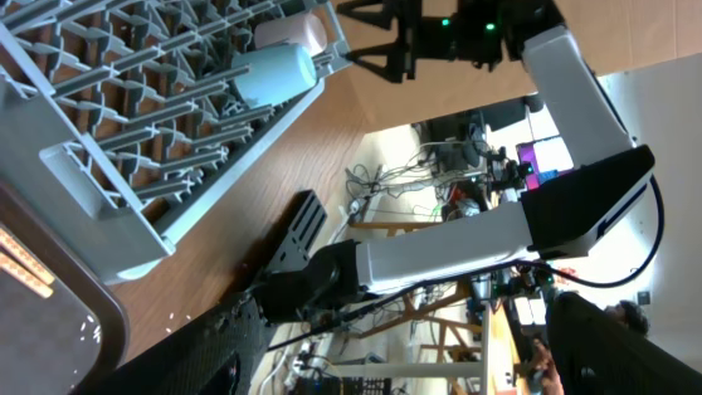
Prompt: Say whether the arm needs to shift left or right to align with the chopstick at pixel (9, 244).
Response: left

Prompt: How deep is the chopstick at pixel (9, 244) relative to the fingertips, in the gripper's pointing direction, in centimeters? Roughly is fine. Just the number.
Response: 17

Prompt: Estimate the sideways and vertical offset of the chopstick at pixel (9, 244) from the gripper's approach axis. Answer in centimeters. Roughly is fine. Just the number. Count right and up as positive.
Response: (-29, -11)

